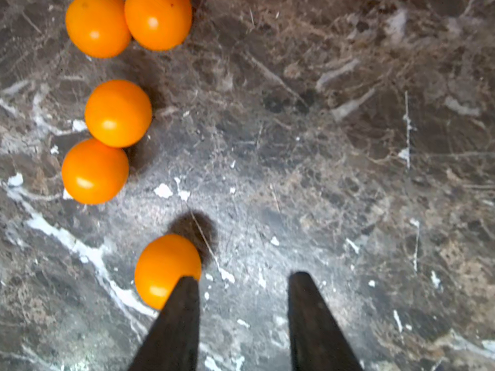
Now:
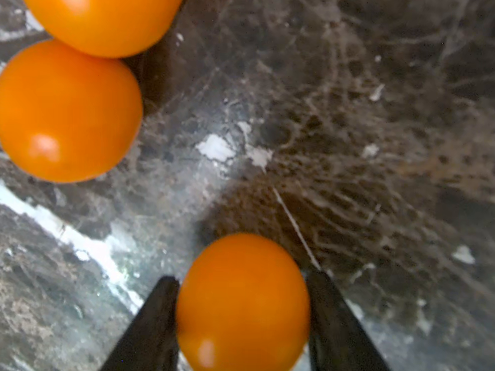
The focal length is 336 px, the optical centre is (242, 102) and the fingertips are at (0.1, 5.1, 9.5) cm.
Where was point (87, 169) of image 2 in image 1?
[103, 197]
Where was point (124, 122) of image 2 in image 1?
[120, 176]
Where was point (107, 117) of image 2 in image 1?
[114, 173]
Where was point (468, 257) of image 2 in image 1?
[276, 242]
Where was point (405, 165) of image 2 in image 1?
[246, 197]
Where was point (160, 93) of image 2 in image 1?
[137, 163]
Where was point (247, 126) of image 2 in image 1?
[178, 179]
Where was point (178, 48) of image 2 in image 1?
[148, 142]
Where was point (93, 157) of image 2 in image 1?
[106, 191]
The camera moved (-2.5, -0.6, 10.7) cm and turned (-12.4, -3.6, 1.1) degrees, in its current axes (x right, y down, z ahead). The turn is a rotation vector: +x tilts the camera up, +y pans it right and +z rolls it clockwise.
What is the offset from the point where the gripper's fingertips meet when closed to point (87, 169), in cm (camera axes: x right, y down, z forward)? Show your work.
In image 1: (103, 197)
Lens distortion: small, but non-square pixels can throw off triangulation
Estimated depth ~ 7.7 cm
Right of the camera = (x - centre x) * depth / focal length = (87 - 242) * 7.7 / 336 = -3.6 cm
Down from the camera = (y - centre y) * depth / focal length = (169 - 102) * 7.7 / 336 = 1.5 cm
Offset = (right, down, depth) - fingertips = (-3.6, 1.5, 7.7) - (0.1, 5.1, 9.5) = (-3.7, -3.6, -1.8) cm
Would closing now pinch that exact spot? no
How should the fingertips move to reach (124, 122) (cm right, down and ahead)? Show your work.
In image 1: (120, 176)
Lens distortion: small
Corrected for the turn = (120, 176) rotated by (12.4, 3.6, -1.1) degrees = (147, 103)
Parallax in x = 147 - 124 = 23 px
Pixels from centre = 147 - 242 = -95 px
Depth = (focal length * move right - pixels from centre * move ahead) / parallax = (336 * (-2.5) - (-95) * 10.7) / 23 = (-840 - (-1016.5)) / 23 = 176.5 / 23 = 7.7 cm
Right of the camera = (x - centre x) * depth / focal length = (124 - 242) * 7.7 / 336 = -2.7 cm
Down from the camera = (y - centre y) * depth / focal length = (122 - 102) * 7.7 / 336 = 0.5 cm
Offset = (right, down, depth) - fingertips = (-2.7, 0.5, 7.7) - (0.1, 5.1, 9.5) = (-2.8, -4.6, -1.8) cm
Would closing now pinch that exact spot? no
